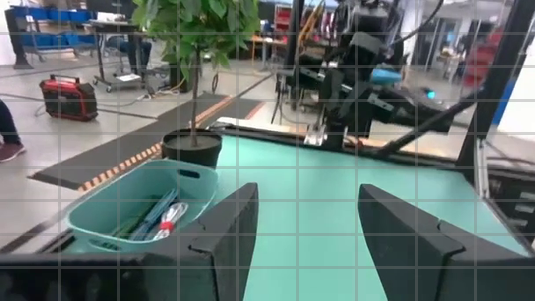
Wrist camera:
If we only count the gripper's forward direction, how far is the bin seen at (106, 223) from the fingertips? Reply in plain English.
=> 27.0 cm ahead.
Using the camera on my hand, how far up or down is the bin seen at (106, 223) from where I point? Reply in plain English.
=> Nudge it 20.6 cm down.
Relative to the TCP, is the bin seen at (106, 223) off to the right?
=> no
